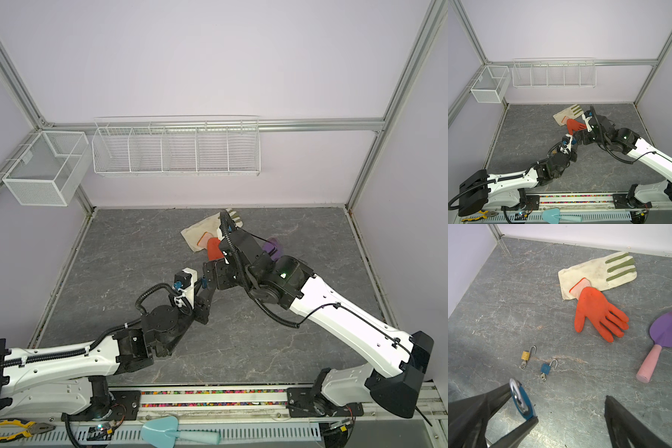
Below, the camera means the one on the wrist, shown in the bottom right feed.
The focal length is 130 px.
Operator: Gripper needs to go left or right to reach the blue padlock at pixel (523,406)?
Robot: Left for the blue padlock at pixel (523,406).
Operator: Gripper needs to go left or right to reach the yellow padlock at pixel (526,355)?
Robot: Left for the yellow padlock at pixel (526,355).
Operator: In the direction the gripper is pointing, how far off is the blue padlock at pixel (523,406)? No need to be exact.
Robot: About 2 cm, forward only.
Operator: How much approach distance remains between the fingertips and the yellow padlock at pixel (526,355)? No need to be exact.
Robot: 26 cm along the approach axis.
